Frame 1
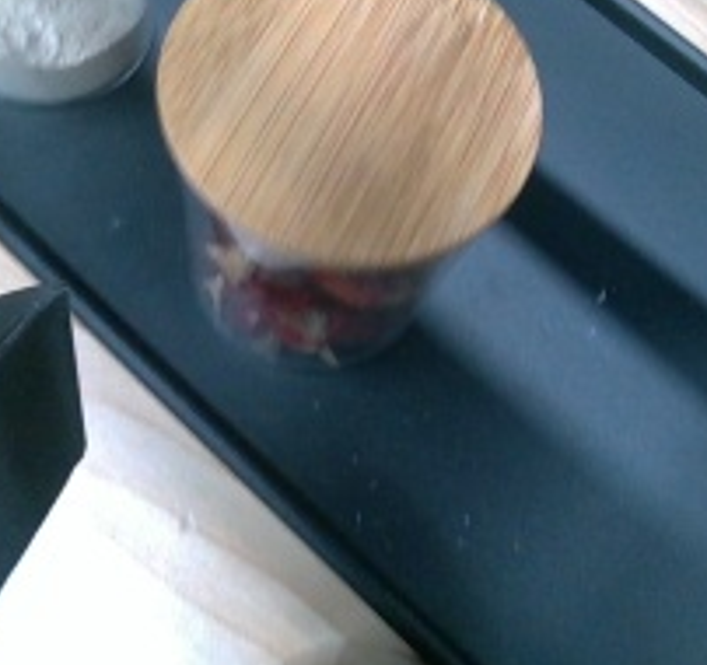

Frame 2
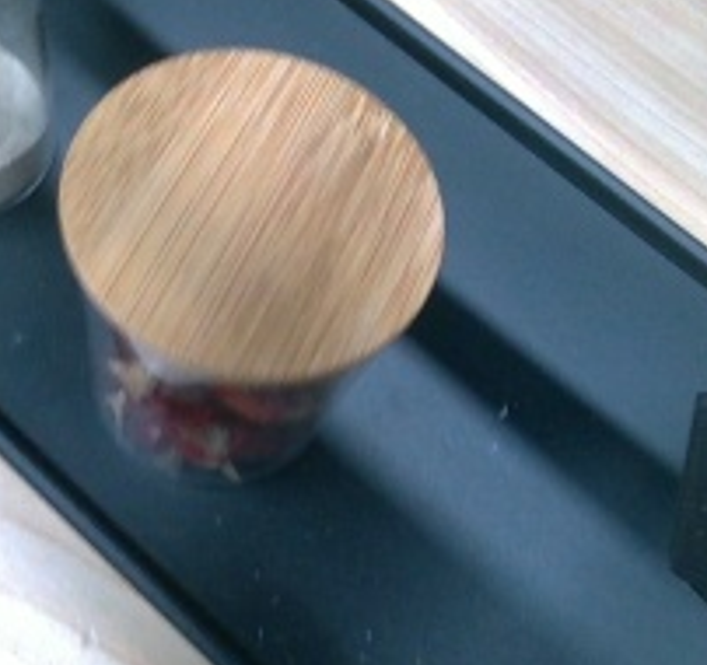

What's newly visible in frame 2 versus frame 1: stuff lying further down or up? up
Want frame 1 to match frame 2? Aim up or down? up
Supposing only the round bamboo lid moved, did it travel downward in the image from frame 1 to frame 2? yes
